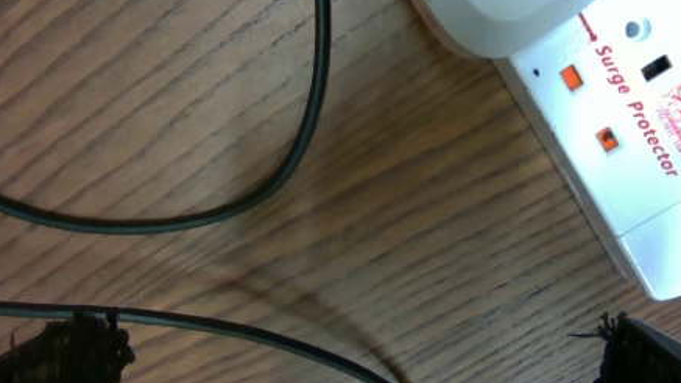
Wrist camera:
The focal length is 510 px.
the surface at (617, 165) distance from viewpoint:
150 mm.
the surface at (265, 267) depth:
193 mm.
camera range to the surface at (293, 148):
179 mm.
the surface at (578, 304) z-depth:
190 mm.
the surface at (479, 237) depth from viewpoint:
185 mm.
